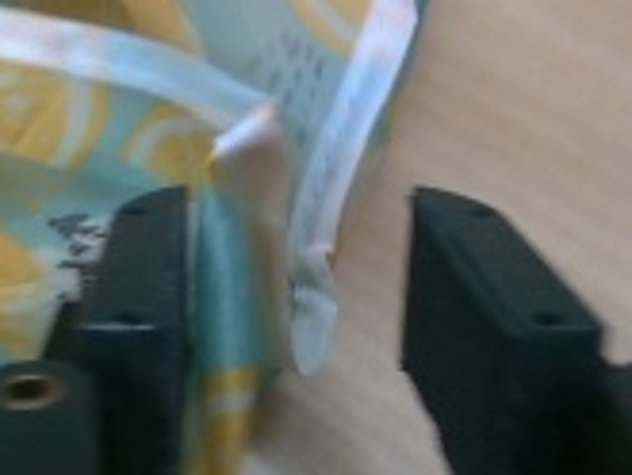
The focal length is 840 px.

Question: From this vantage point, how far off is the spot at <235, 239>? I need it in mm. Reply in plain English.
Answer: That's 94mm.

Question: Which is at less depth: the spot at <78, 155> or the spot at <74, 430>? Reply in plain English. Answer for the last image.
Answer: The spot at <74, 430>, it seems.

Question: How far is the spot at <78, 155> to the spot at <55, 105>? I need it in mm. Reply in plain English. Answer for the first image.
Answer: They're about 8mm apart.

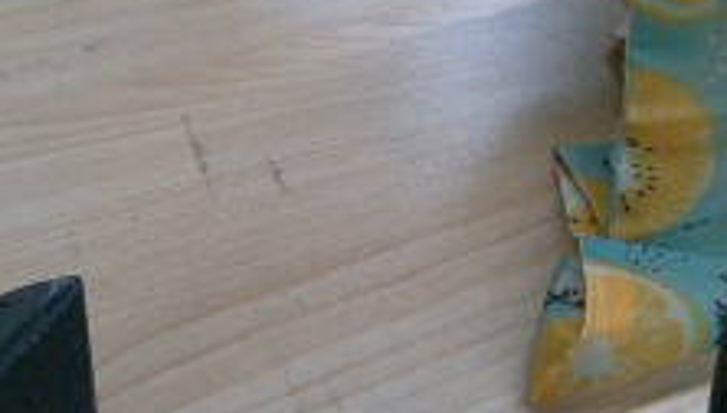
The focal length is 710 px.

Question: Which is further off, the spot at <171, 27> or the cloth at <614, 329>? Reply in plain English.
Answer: The spot at <171, 27>, it's more distant.

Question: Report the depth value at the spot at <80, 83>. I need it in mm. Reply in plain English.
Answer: That's 254mm.

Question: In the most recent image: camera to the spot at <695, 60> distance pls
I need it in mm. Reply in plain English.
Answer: 181mm.

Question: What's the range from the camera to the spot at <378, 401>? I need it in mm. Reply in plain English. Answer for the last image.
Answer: Looks like 169mm.

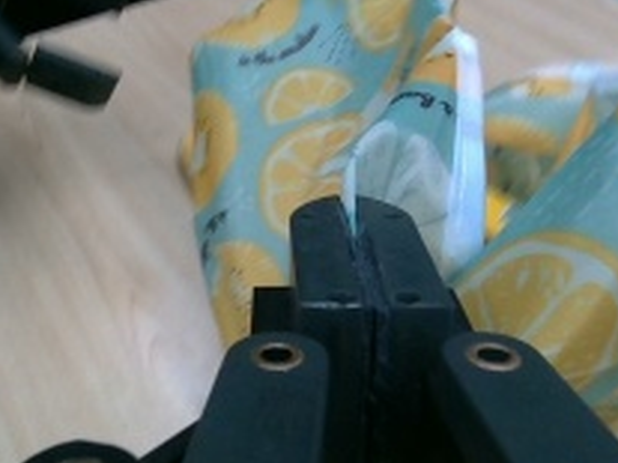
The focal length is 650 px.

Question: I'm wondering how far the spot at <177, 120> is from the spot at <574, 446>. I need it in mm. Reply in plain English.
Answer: roughly 396mm

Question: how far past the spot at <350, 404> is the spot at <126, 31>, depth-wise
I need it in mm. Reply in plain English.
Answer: Something like 426mm.

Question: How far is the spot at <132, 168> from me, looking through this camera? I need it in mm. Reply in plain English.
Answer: Estimated at 394mm.

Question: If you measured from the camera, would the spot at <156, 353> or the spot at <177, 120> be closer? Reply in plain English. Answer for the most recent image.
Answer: The nearer one is the spot at <156, 353>.

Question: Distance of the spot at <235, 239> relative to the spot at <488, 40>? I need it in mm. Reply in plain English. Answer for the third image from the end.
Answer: roughly 107mm

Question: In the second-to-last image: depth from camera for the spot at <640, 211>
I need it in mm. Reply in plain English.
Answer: 193mm from the camera.

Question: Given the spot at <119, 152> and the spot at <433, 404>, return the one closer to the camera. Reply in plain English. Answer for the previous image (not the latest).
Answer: The spot at <433, 404>, by the look of it.

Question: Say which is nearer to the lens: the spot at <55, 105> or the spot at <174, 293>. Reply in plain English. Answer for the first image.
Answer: Looks like the spot at <174, 293>.

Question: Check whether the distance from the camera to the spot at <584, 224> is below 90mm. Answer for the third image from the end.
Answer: no

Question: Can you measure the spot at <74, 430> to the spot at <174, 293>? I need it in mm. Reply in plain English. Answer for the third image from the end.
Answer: Approximately 19mm.

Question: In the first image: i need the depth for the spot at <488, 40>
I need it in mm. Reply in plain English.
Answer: It's roughly 181mm from the lens.

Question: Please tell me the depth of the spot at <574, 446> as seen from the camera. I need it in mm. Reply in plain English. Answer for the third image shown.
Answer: 58mm or so.

